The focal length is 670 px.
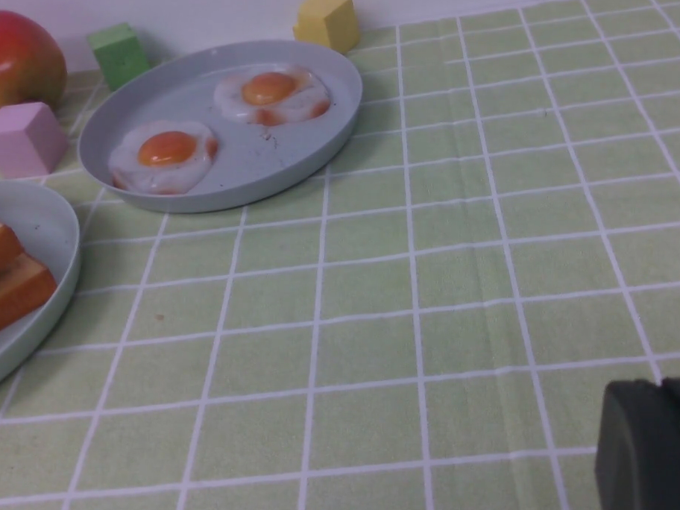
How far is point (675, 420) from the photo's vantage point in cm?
9.3

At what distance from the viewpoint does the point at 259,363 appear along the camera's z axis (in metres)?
0.310

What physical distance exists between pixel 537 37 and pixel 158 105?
278mm

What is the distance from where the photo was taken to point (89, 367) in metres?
0.328

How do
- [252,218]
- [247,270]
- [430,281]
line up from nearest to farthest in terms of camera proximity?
1. [430,281]
2. [247,270]
3. [252,218]

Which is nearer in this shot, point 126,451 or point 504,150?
point 126,451

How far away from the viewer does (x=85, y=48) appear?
0.575 m

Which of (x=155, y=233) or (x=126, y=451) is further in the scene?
(x=155, y=233)

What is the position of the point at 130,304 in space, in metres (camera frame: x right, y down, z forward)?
(-0.107, 0.026, 0.356)

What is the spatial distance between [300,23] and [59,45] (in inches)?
8.09

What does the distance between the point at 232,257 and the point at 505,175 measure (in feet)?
0.518

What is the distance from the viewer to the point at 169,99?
50.5 cm

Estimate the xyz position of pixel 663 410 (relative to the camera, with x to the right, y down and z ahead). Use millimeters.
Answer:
(47, 22, 95)

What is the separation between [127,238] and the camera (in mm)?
397

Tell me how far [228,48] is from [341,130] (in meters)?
0.159

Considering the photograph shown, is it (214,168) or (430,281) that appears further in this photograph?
(214,168)

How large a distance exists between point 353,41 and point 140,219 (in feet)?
0.737

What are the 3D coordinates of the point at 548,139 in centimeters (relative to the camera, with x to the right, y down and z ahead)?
(12.3, -6.8, 39.4)

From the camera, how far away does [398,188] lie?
386 millimetres

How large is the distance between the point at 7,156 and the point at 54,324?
16.2cm

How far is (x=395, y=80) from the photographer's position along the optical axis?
1.567 ft

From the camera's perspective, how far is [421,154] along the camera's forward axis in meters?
0.406

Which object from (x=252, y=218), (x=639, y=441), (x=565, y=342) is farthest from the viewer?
(x=252, y=218)
